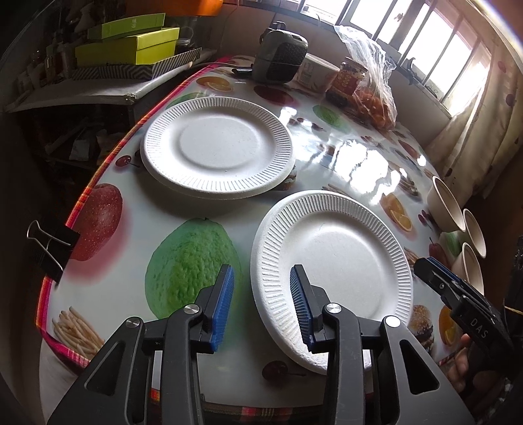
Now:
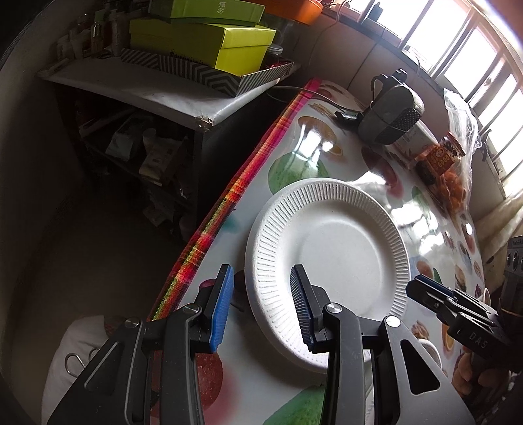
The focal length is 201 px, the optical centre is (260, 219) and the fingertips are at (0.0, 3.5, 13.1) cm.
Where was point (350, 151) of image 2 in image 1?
[241, 89]
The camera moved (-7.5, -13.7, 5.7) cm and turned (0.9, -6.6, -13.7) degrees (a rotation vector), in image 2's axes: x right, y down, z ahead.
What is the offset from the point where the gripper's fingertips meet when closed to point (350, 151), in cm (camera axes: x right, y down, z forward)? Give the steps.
In image 1: (241, 89)
Lens distortion: too large to triangulate
Depth ≈ 26.6 cm
Right of the camera ≈ 13.4 cm
Down from the camera ≈ -10.0 cm
From the fingertips = (right, down, depth) - fingertips = (13.4, -10.0, 26.6) - (0.0, 3.5, 13.1) = (13.4, -13.5, 13.5) cm
Between the fingers? no
